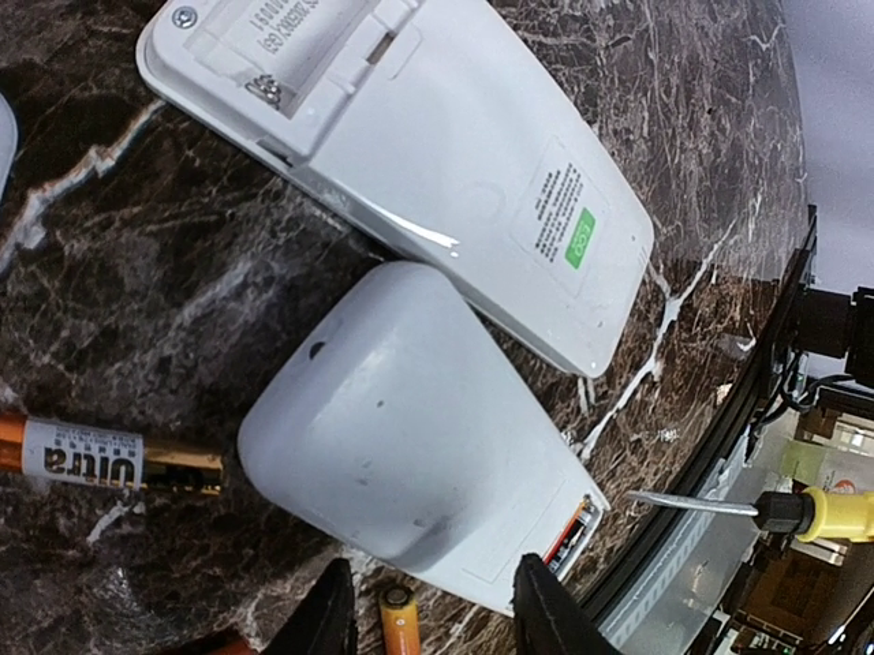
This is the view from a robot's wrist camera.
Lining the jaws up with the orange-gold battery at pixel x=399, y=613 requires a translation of 0 inches to the left and 1 inch down.
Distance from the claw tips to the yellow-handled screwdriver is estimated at 5 inches.
